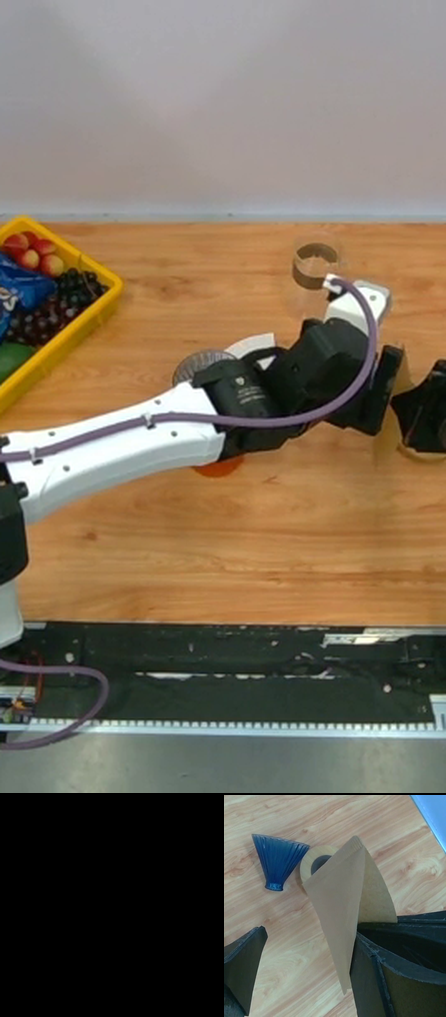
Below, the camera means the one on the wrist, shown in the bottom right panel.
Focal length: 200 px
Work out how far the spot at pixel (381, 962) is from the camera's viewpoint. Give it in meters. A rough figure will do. 0.09m.
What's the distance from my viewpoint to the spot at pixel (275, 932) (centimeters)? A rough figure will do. 33cm.
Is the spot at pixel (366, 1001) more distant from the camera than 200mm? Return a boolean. False
